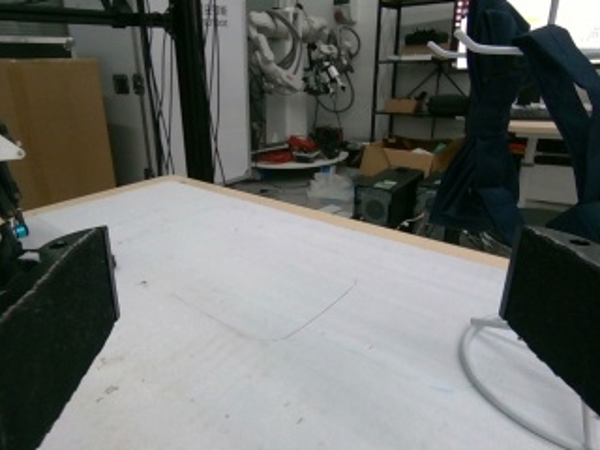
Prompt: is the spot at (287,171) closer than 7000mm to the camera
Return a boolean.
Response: True

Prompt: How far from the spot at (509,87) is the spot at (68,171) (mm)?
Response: 2027mm.

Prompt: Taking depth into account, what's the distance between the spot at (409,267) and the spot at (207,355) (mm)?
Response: 231mm.

